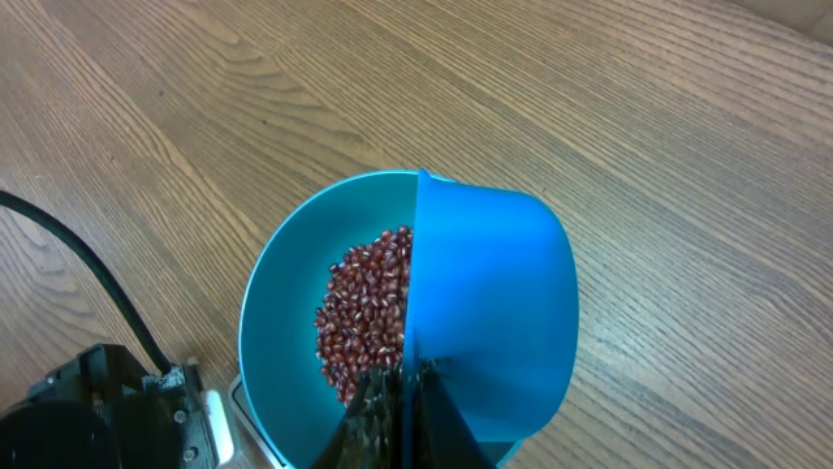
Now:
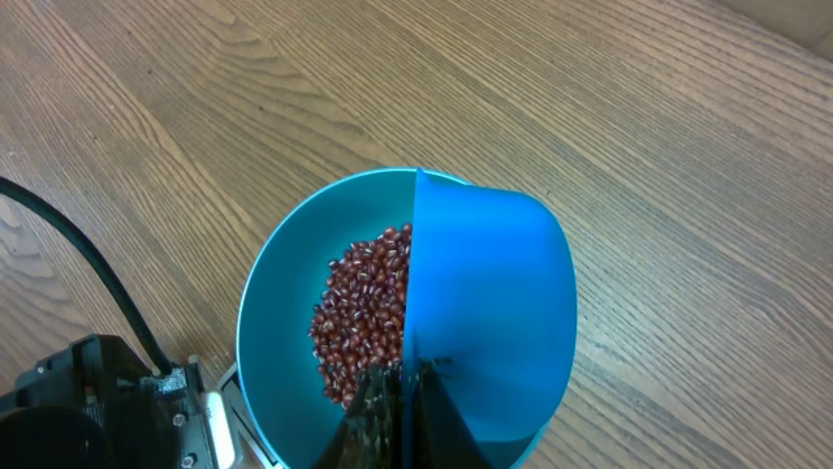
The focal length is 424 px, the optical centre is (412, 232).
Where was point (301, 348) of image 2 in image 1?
[304, 350]
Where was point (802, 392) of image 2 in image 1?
[812, 382]
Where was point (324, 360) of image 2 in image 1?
[327, 361]
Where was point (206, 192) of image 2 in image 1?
[215, 204]
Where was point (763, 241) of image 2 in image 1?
[764, 229]
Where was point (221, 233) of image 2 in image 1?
[230, 244]
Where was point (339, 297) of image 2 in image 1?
[339, 300]
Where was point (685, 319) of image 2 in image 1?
[687, 311]
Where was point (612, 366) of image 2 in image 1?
[614, 361]
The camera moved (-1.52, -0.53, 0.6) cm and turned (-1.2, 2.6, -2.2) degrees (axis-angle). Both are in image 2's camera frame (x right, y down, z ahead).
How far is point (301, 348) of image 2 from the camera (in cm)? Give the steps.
Same point in image 1: (304, 350)
Lens distortion: small
Corrected for the turn = (304, 350) rotated by (1.2, -2.6, 2.2) degrees = (280, 337)
Disparity in x = 280 - 301 = -21 px
Pixels from centre = 280 - 412 = -132 px
Depth = (focal length · move right - pixels from centre · move ahead) / disparity = (424 · (-1.52) - (-132) · 0.6) / (-21) = (-644.48 - (-79.2)) / (-21) = -565.28 / (-21) = 26.9 cm
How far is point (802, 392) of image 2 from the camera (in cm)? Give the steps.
Same point in image 1: (812, 382)
Lens distortion: small
Corrected for the turn = (812, 382) rotated by (1.2, -2.6, 2.2) degrees = (769, 380)
Disparity in x = 769 - 802 = -33 px
Pixels from centre = 769 - 412 = 357 px
Depth = (focal length · move right - pixels from centre · move ahead) / disparity = (424 · (-1.52) - 357 · 0.6) / (-33) = (-644.48 - 214.2) / (-33) = -858.68 / (-33) = 26.0 cm
